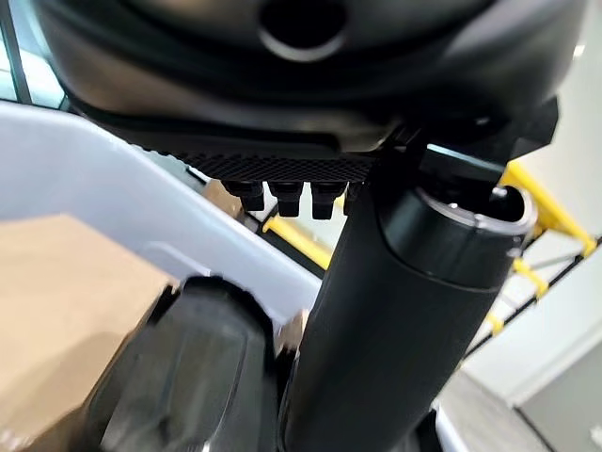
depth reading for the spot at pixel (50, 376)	149 millimetres
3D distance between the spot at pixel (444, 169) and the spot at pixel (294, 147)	36 millimetres
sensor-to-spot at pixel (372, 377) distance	90 millimetres
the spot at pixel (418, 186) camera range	71 millimetres
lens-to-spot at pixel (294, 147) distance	62 millimetres
